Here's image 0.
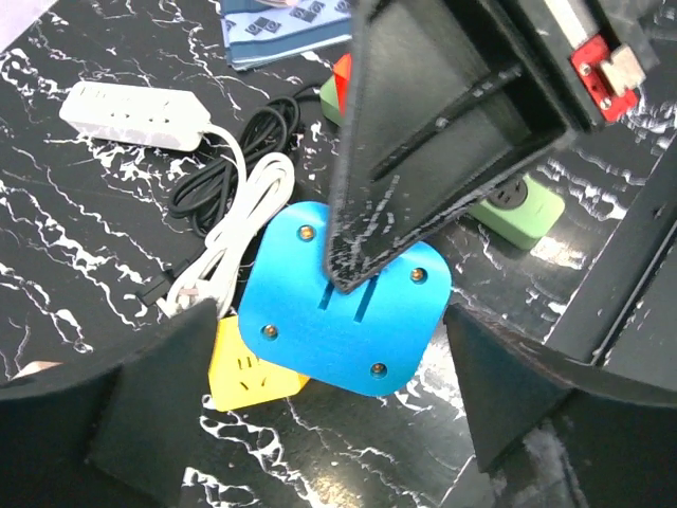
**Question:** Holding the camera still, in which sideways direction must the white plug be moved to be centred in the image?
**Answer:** right

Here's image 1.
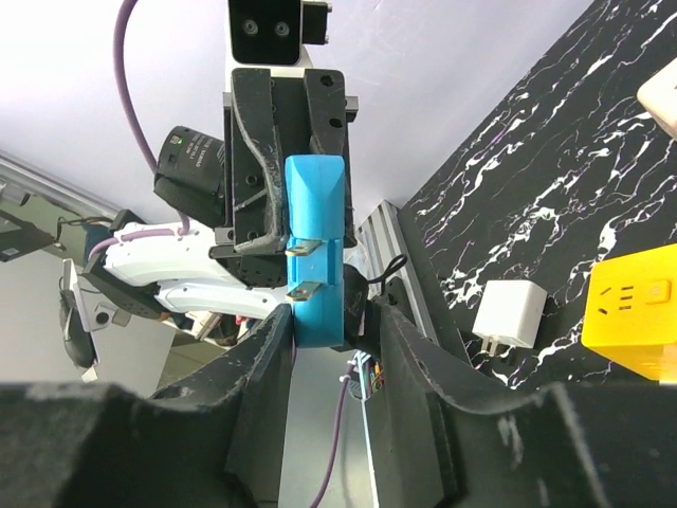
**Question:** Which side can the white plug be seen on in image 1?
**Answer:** right

